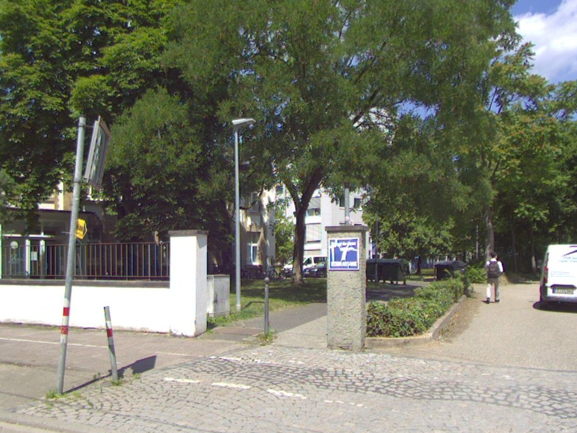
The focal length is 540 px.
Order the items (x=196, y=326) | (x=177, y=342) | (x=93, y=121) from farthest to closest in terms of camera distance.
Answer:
(x=196, y=326) → (x=177, y=342) → (x=93, y=121)

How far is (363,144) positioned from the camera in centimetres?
1531

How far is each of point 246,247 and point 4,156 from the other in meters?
19.8

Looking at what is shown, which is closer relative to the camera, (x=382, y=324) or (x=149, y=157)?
(x=382, y=324)

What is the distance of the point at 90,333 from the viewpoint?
992 cm

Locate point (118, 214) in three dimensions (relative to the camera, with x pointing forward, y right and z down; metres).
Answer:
(23.68, -7.65, -0.12)

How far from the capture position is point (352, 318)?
8933mm

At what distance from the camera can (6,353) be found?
7949 mm

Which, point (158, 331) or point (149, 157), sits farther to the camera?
point (149, 157)

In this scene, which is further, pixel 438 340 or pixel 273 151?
pixel 273 151

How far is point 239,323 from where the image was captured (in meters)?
11.2

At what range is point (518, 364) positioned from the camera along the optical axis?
7.83 meters

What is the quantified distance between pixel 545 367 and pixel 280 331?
436 cm

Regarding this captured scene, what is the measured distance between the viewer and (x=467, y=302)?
1775 centimetres

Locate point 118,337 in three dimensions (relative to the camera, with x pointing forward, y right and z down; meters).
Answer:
(9.49, -3.11, 2.12)

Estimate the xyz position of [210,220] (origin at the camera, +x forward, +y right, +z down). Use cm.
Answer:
(2017, -294, 13)

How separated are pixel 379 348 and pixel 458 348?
1243 millimetres

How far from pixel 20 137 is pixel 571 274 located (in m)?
22.1

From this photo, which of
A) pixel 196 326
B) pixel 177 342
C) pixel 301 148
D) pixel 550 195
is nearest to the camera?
pixel 177 342

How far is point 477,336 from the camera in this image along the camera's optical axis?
10.1 meters

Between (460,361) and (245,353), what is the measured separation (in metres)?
3.07

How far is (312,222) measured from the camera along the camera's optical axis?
67.4 metres

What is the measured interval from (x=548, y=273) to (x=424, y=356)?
10688 mm
